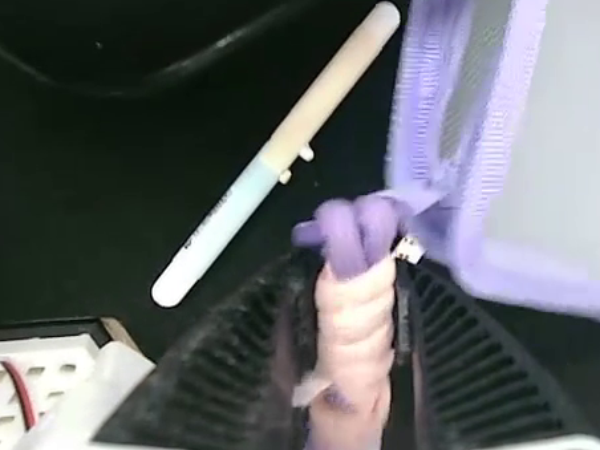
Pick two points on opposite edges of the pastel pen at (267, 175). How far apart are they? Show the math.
Actual span ≈ 14.6 cm
Opposite edges: (164, 305), (398, 12)
Span in the image = √((398 - 164)² + (305 - 12)²) = 375 px
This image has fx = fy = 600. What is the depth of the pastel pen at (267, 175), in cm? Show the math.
Depth = focal length × actual span / span in the image = 600 × 14.6 / 375 = 23.4 cm
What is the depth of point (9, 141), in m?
0.20
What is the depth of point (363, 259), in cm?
12.0
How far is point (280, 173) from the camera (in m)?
0.23
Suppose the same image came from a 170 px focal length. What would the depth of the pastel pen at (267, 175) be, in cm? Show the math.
Depth = focal length × actual span / span in the image = 170 × 14.6 / 375 = 6.6 cm
